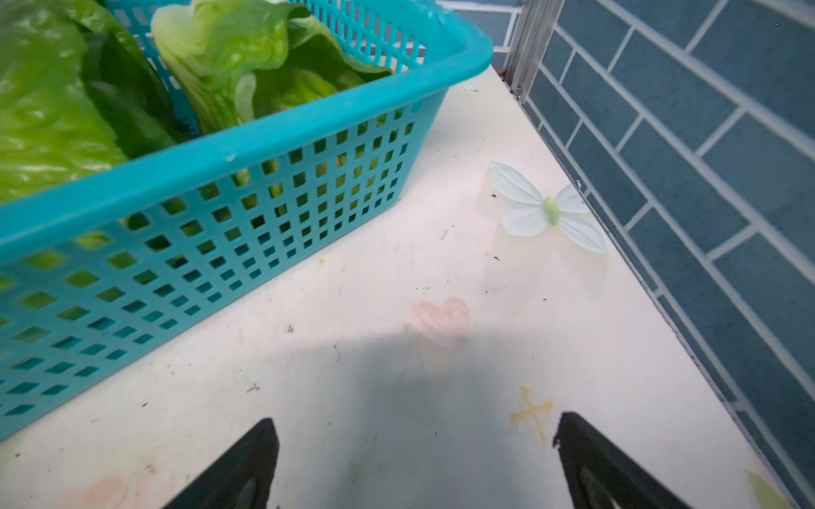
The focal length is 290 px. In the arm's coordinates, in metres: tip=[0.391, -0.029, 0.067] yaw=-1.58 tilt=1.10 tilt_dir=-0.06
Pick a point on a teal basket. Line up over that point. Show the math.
Teal basket: pixel (108, 281)
Going straight down, the gripper lands at: (403, 446)
Offset right in the picture ≈ -0.107 m
Offset up in the picture ≈ 0.037 m
Picture right, in the arm's axes = (cos(yaw), sin(yaw)) = (cos(-1.58), sin(-1.58)) = (-0.009, -1.000)
Picture up, in the arm's axes = (-sin(yaw), cos(yaw)) = (1.000, -0.009)
Move = offset right · picture right + offset up · picture up = -0.107 · (-0.009, -1.000) + 0.037 · (1.000, -0.009) = (0.038, 0.107) m
Target = tip + move = (0.391, -0.029) + (0.038, 0.107) = (0.429, 0.078) m
Length of the move = √(0.038² + 0.107²) = 0.114 m
Lined up before moving (within 0.02 m)? 0.114 ≥ 0.02, so no
